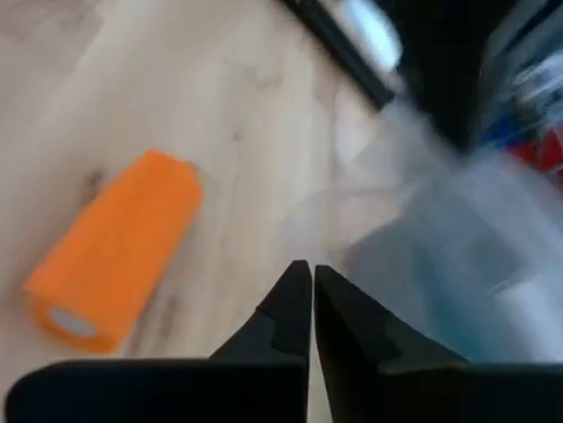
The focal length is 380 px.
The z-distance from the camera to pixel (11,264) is 17 cm.
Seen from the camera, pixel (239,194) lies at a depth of 31 cm.
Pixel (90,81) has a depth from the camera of 24 cm.
